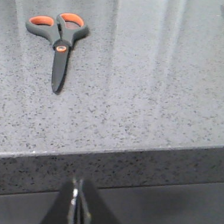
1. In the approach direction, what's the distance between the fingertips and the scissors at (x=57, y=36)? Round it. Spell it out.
twenty-six centimetres
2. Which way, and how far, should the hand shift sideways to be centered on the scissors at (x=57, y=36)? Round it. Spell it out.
left two centimetres
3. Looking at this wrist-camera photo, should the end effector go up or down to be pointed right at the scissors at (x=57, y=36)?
up
